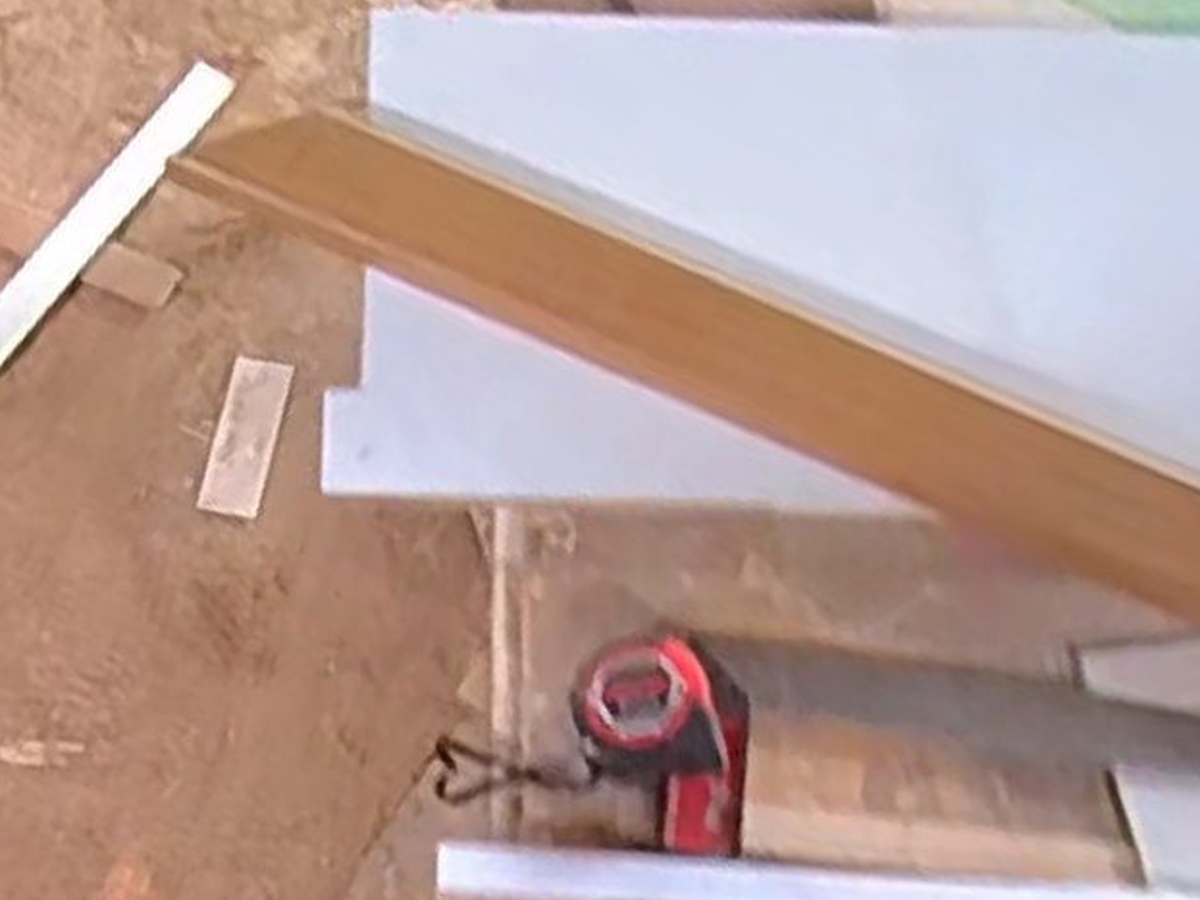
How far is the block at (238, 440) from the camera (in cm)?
169.8
